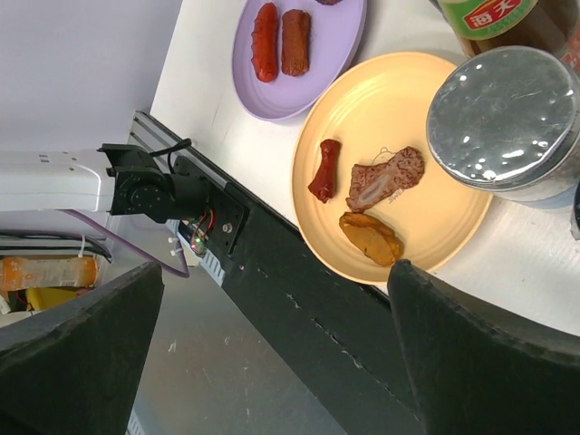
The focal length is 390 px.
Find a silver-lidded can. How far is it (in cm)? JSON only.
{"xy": [508, 106], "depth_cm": 15.5}
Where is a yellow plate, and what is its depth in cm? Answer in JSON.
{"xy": [370, 109], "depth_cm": 37.0}
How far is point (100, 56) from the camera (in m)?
0.665
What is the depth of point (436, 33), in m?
0.333
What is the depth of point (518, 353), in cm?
7.0
